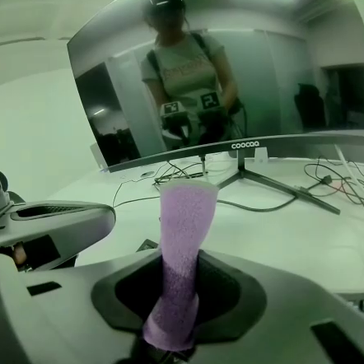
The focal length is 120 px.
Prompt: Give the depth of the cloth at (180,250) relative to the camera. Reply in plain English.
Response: In camera coordinates, the cloth at (180,250) has a depth of 8.9 cm.

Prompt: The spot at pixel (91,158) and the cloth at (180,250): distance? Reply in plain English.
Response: The direct distance between the spot at pixel (91,158) and the cloth at (180,250) works out to 223.6 cm.

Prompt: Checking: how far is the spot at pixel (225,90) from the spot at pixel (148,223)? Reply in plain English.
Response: The straight-line distance between the spot at pixel (225,90) and the spot at pixel (148,223) is 26.8 cm.

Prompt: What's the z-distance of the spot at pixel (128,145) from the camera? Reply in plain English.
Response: From where the picture was taken, the spot at pixel (128,145) is about 24.2 cm away.

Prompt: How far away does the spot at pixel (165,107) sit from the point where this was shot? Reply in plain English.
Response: By my estimate, the spot at pixel (165,107) is 18.9 cm from the camera.

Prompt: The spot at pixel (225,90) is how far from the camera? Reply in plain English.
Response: From the viewpoint of this photo, the spot at pixel (225,90) is 15.5 cm away.

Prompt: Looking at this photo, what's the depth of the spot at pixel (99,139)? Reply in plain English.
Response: The range from the camera to the spot at pixel (99,139) is 25.3 cm.

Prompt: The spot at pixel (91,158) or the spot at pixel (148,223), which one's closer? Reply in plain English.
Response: Comparing the spot at pixel (148,223) and the spot at pixel (91,158), the smaller distance from the camera belongs to the spot at pixel (148,223).

